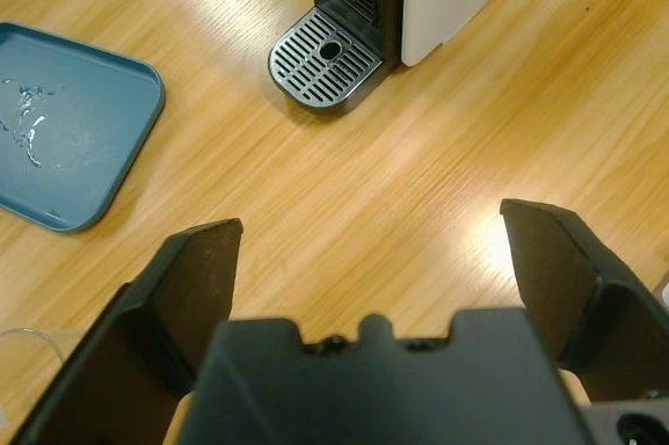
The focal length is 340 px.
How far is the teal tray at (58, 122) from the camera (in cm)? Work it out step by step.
Physical span ≈ 17.6 cm
Edge pixels: (30, 220), (85, 44)
Span in the image = √((85 − 30)² + (220 − 44)²) = 184 px
Distance = focal length × physical span / span in the image = 340 × 17.6 / 184 = 32.5 cm
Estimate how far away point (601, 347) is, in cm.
8.0
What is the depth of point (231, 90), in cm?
31.9
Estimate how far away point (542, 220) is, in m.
0.098
